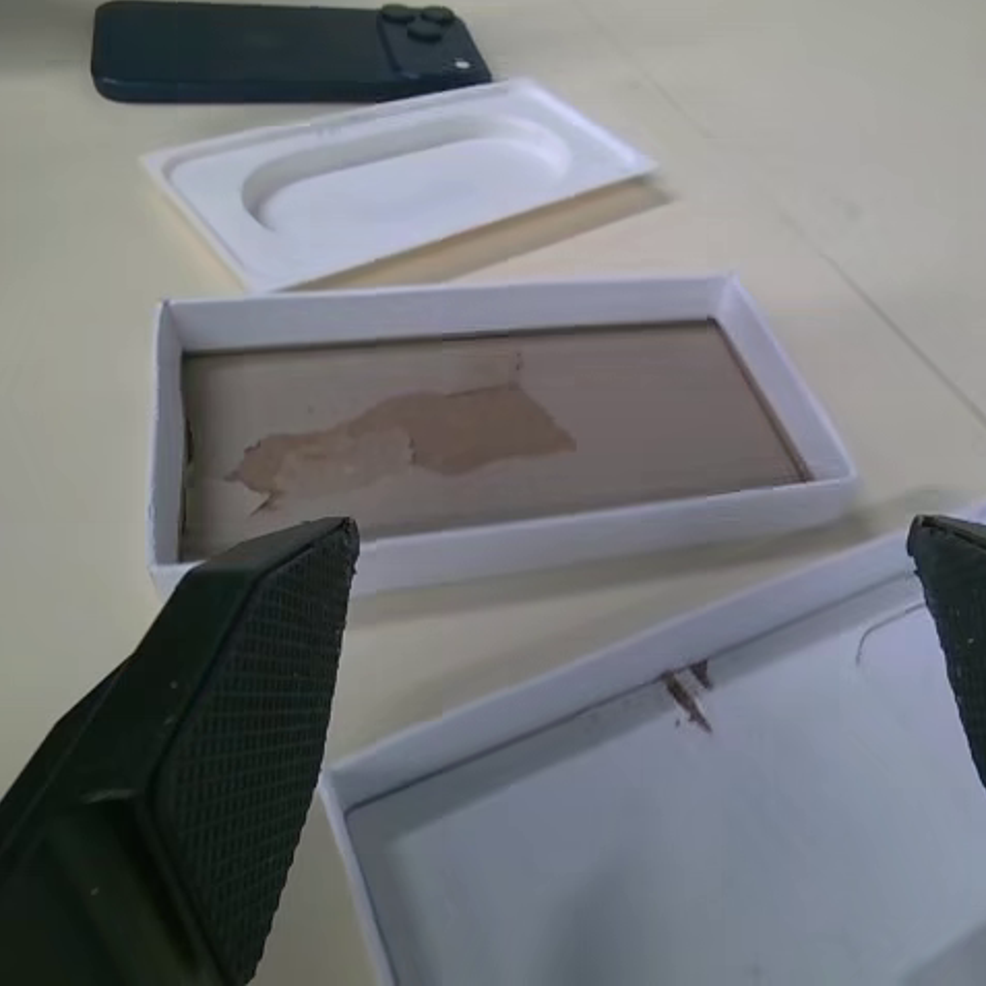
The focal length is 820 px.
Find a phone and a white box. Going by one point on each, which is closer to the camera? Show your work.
Phone: at (158, 50), depth ≈ 32.8 cm
White box: at (406, 313), depth ≈ 24.7 cm
Depths: 24.7 < 32.8
Closer: white box
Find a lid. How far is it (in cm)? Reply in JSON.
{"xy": [300, 201], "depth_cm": 29.7}
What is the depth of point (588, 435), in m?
0.24
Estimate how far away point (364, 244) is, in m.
0.28
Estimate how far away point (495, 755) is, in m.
0.17
